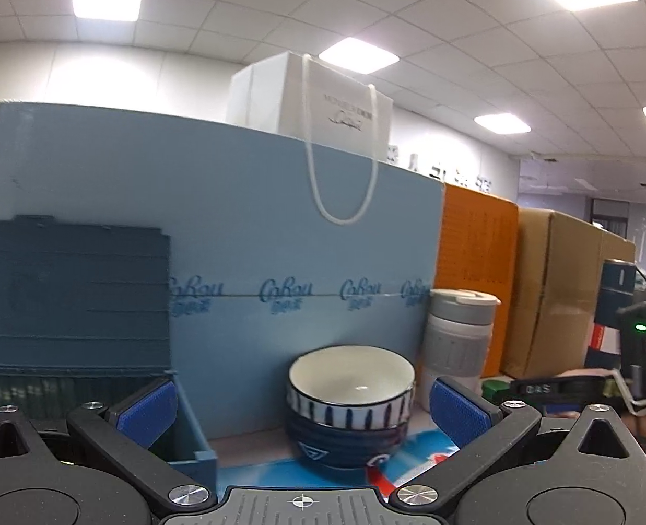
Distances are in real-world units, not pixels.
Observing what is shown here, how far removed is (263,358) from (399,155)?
185.71 inches

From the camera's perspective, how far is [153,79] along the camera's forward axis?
328.0cm

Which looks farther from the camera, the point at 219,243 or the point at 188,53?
the point at 188,53

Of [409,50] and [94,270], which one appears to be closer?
[94,270]

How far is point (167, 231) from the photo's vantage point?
27.1 cm

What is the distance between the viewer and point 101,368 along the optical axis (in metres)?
0.22

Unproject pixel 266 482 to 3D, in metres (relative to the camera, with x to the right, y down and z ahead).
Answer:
(-0.043, 0.170, 0.266)

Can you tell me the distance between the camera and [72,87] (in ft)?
9.48

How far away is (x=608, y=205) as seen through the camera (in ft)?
17.67

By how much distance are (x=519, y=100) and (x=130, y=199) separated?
436.9 cm

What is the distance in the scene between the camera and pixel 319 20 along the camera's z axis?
271.5cm

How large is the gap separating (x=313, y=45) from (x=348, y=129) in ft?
11.12

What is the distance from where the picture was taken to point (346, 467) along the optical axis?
0.28 metres

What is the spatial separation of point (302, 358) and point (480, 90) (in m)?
4.12

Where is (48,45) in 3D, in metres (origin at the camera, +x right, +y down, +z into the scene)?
(-2.631, -2.196, 2.677)

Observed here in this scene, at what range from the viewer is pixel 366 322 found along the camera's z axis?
39.9 cm

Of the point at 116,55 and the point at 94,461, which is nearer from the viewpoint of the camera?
the point at 94,461

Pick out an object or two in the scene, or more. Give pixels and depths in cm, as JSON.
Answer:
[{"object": "colourful mat", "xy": [251, 472], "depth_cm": 27.8}, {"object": "light blue panel", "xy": [199, 219], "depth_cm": 28.5}, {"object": "open dark blue storage box", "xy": [43, 339], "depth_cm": 20.0}, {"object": "white paper bag", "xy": [314, 98], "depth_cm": 34.7}]
